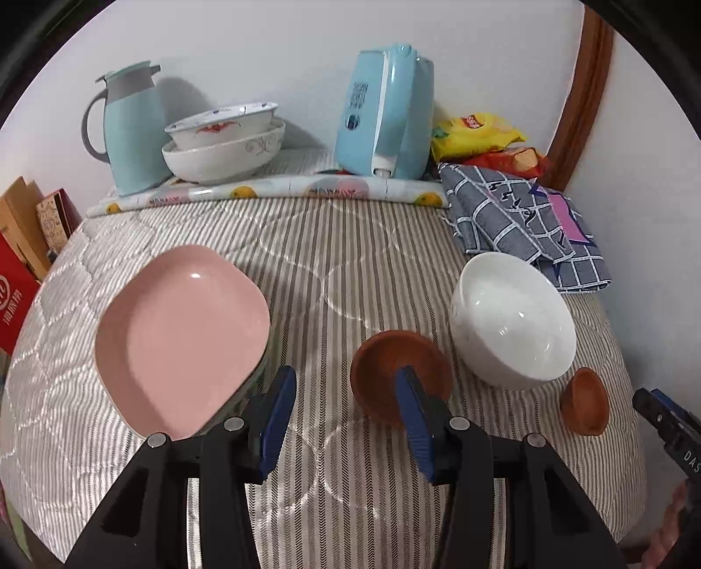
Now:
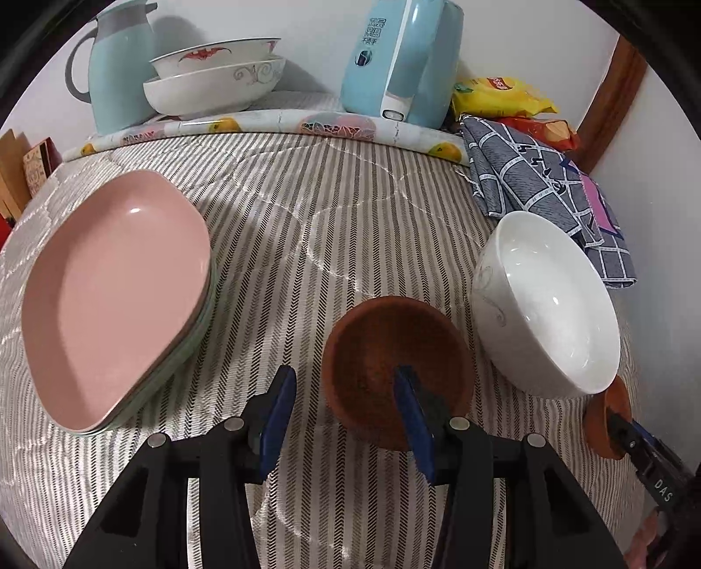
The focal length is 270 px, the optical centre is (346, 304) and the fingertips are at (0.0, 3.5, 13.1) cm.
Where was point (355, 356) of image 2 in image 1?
[370, 372]
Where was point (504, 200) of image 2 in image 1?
[478, 238]
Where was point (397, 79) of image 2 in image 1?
[382, 141]
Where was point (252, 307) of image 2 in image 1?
[294, 346]
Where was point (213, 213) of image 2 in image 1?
[251, 274]
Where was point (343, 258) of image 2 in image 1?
[355, 304]
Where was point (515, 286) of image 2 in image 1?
[485, 311]
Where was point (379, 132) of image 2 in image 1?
[372, 191]
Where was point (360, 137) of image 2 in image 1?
[357, 196]
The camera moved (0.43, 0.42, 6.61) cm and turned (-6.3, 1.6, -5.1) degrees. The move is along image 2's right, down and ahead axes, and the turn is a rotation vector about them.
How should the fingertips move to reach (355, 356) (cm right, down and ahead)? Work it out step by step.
Match in image 1: (370, 372)
Lens distortion: too large to triangulate
Estimated depth ~ 12.3 cm
Right of the camera = (x - centre x) * depth / focal length = (355 - 346) * 12.3 / 270 = 0.4 cm
Down from the camera = (y - centre y) * depth / focal length = (356 - 304) * 12.3 / 270 = 2.4 cm
From the fingertips = (right, down, depth) - fingertips = (0.4, 2.4, 12.3) - (0.0, 3.5, 13.1) = (0.4, -1.1, -0.8) cm
Would the fingertips close on that exact spot? maybe
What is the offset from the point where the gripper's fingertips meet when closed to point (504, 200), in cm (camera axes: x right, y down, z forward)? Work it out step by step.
Match in image 1: (478, 238)
Lens distortion: too large to triangulate
Estimated depth ~ 21.1 cm
Right of the camera ~ 15.0 cm
Down from the camera ~ -9.9 cm
From the fingertips = (right, down, depth) - fingertips = (15.0, -9.9, 21.1) - (0.0, 3.5, 13.1) = (15.0, -13.4, 8.0) cm
Would the fingertips close on that exact spot? no
